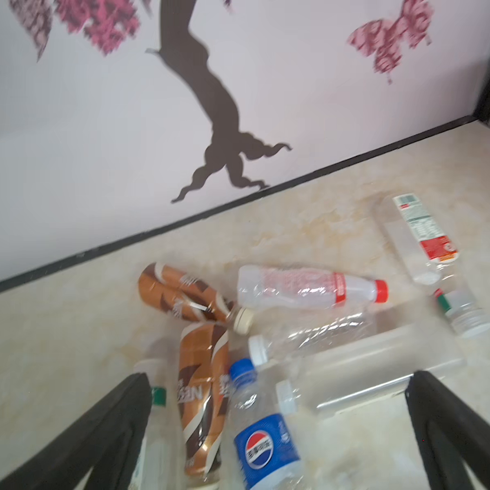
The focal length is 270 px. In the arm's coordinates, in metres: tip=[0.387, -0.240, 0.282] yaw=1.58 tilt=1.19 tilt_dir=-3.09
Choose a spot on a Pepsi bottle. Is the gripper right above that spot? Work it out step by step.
Pepsi bottle: at (263, 445)
Going straight down, the gripper lands at: (299, 455)
Error right in the picture ≈ -0.032 m
Error up in the picture ≈ 0.007 m
Picture right, in the arm's axes = (cos(yaw), sin(yaw)) = (cos(1.58), sin(1.58)) = (-0.009, 1.000)
Picture up, in the arm's axes = (-sin(yaw), cos(yaw)) = (-1.000, -0.009)
Move = error right × picture right + error up × picture up = -0.032 × (-0.009, 1.000) + 0.007 × (-1.000, -0.009) = (-0.007, -0.032) m
New position = tip + move = (0.387, -0.240) + (-0.007, -0.032) = (0.380, -0.272) m
Distance to move = √((-0.007)² + (-0.032)²) = 0.033 m
Lined up (within 0.02 m)? 0.033 ≥ 0.02, so no
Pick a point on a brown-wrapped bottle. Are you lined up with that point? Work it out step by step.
Brown-wrapped bottle: at (202, 394)
Going straight down, the gripper lands at: (299, 455)
Error right in the picture ≈ -0.099 m
Error up in the picture ≈ 0.050 m
Picture right, in the arm's axes = (cos(yaw), sin(yaw)) = (cos(1.58), sin(1.58)) = (-0.009, 1.000)
Picture up, in the arm's axes = (-sin(yaw), cos(yaw)) = (-1.000, -0.009)
Move = error right × picture right + error up × picture up = -0.099 × (-0.009, 1.000) + 0.050 × (-1.000, -0.009) = (-0.049, -0.099) m
New position = tip + move = (0.387, -0.240) + (-0.049, -0.099) = (0.338, -0.339) m
Distance to move = √((-0.049)² + (-0.099)²) = 0.110 m
Lined up (within 0.02 m)? 0.110 ≥ 0.02, so no
